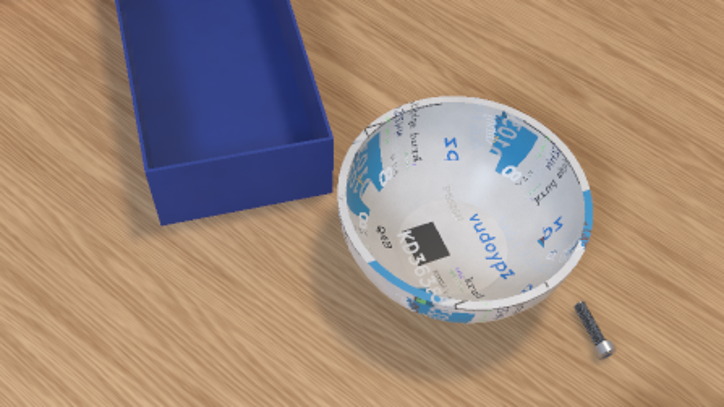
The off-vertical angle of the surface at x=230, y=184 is 0°.
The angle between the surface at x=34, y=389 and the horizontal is 0°.
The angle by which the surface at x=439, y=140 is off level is 62°.
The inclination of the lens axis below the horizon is 56°.
